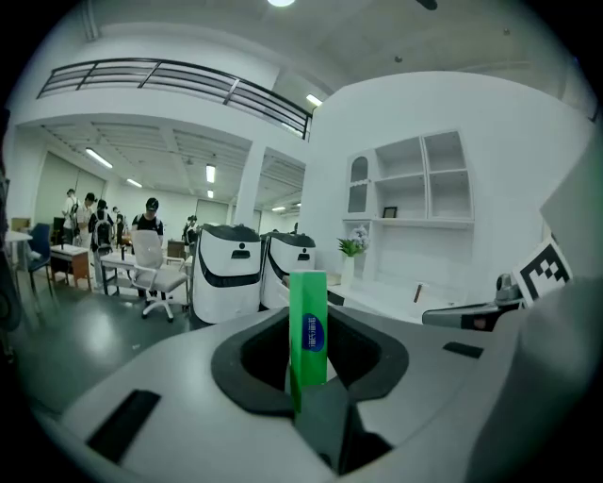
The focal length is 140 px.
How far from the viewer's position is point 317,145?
2.10 meters

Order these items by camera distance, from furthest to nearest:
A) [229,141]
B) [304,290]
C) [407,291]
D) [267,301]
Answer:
1. [229,141]
2. [267,301]
3. [407,291]
4. [304,290]

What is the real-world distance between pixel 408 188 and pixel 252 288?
162.9cm

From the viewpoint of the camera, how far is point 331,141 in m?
1.85

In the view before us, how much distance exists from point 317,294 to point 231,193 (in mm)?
4557

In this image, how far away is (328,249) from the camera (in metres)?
1.72

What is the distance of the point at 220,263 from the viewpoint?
40.54 inches

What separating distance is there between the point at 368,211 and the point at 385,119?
1.16 metres

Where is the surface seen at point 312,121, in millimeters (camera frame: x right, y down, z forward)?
(182, -2347, 2335)

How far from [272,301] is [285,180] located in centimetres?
304.3

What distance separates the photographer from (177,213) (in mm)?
3477

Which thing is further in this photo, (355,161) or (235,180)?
(235,180)

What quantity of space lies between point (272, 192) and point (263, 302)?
10.337 ft

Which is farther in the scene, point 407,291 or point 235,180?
point 235,180

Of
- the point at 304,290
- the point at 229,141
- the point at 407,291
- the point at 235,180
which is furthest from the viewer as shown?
the point at 235,180

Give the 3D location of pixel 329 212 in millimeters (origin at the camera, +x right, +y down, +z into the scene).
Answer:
(332, -346, 1774)

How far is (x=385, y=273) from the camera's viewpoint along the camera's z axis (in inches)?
45.14

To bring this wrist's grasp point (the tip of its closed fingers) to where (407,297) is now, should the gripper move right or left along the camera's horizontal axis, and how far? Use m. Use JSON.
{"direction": "right", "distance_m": 0.683}

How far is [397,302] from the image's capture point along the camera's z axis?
27.52 inches

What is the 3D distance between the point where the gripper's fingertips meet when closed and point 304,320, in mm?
32

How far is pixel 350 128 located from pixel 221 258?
2.14 meters

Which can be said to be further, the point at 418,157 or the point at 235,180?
the point at 235,180

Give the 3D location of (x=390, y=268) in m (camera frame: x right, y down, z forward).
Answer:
(0.765, 0.250, 1.122)

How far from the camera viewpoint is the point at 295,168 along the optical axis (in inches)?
114.06

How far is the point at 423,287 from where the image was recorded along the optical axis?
51.7cm

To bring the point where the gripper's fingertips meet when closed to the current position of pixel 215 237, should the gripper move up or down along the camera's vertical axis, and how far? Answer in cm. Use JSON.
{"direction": "up", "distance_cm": 7.4}

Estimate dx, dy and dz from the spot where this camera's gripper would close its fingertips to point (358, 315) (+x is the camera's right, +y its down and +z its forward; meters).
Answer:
(0.027, -0.006, -0.030)
